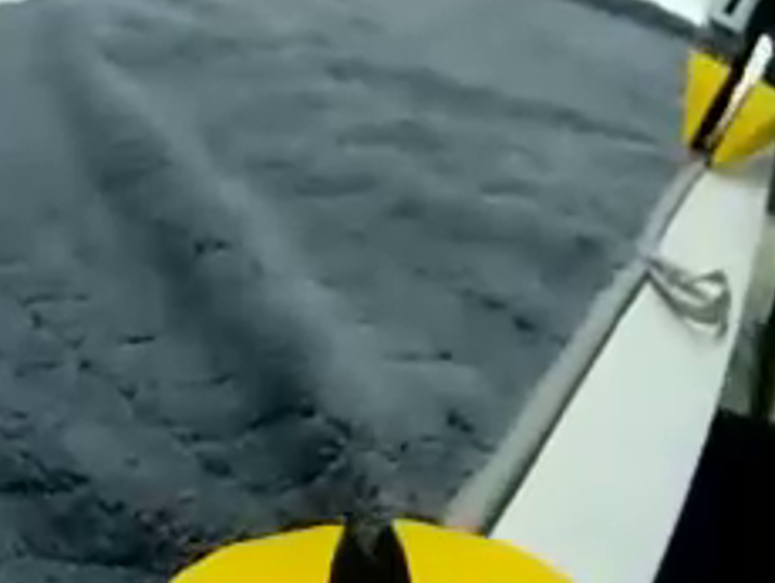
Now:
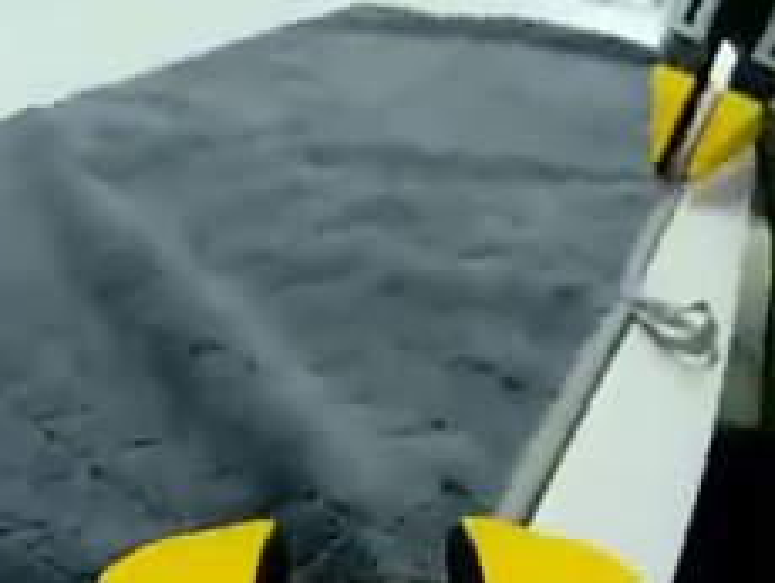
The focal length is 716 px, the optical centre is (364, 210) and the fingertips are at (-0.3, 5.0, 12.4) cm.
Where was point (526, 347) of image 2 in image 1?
[539, 290]
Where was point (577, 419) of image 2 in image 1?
[585, 369]
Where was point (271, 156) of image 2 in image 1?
[295, 65]
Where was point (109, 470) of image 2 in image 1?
[99, 364]
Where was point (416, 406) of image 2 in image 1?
[424, 334]
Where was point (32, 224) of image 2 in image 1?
[42, 103]
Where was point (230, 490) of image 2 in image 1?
[226, 399]
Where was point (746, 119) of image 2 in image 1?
[773, 114]
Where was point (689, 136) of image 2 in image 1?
[720, 122]
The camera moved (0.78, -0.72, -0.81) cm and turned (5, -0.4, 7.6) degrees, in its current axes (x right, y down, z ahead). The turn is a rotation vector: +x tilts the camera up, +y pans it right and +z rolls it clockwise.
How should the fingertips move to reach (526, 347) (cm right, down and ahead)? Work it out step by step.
Same point in image 1: (539, 290)
Lens distortion: small
Without the rotation = (539, 290) rotated by (-5, 0.4, -7.6) degrees = (560, 329)
Disparity in x = 560 - 526 = 34 px
Pixels from centre = 560 - 364 = 196 px
Depth = (focal length · move right - pixels from centre · move ahead) / disparity = (716 · 0.78 - 196 · (-0.81)) / 34 = (558.48 - (-158.76)) / 34 = 717.24 / 34 = 21.1 cm
Right of the camera ≈ 4.9 cm
Down from the camera ≈ 4.2 cm
Offset = (right, down, depth) - fingertips = (4.9, 4.2, 21.1) - (-0.3, 5.0, 12.4) = (5.2, -0.8, 8.7) cm
Between the fingers? no
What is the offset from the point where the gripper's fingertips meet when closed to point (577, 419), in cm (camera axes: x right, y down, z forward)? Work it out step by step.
Same point in image 1: (585, 369)
Lens distortion: large, but it mostly cancels out here
Without the rotation = (585, 369) rotated by (-5, 0.4, -7.6) degrees = (619, 404)
Disparity in x = 619 - 577 = 42 px
Pixels from centre = 619 - 364 = 255 px
Depth = (focal length · move right - pixels from centre · move ahead) / disparity = (716 · 0.78 - 255 · (-0.81)) / 42 = (558.48 - (-206.55)) / 42 = 765.03 / 42 = 18.2 cm
Right of the camera ≈ 5.8 cm
Down from the camera ≈ 5.7 cm
Offset = (right, down, depth) - fingertips = (5.8, 5.7, 18.2) - (-0.3, 5.0, 12.4) = (6.1, 0.7, 5.8) cm
Between the fingers? no
